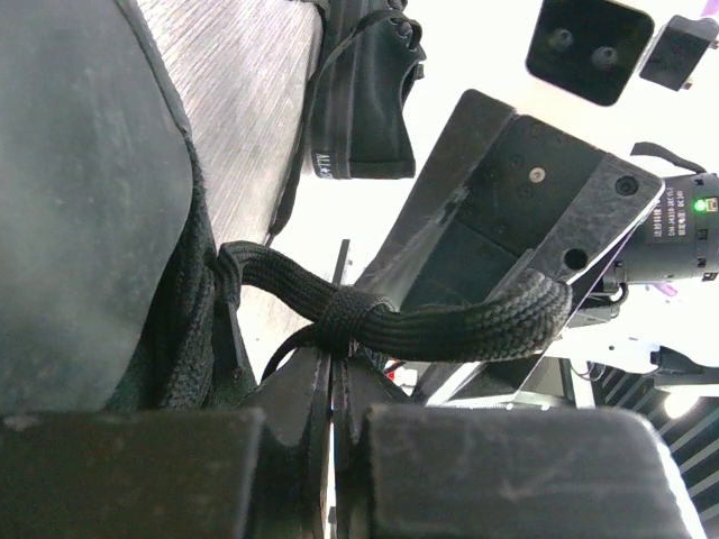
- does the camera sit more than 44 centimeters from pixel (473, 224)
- no
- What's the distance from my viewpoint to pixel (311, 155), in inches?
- Its depth is about 13.3 inches.
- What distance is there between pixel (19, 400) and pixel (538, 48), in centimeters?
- Close to 21.8 centimeters.
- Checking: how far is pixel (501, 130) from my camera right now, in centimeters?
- Somewhere near 19.2 centimeters.
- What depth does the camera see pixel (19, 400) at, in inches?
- It's about 1.5 inches away.
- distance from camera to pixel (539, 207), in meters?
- Estimated at 0.193 meters.
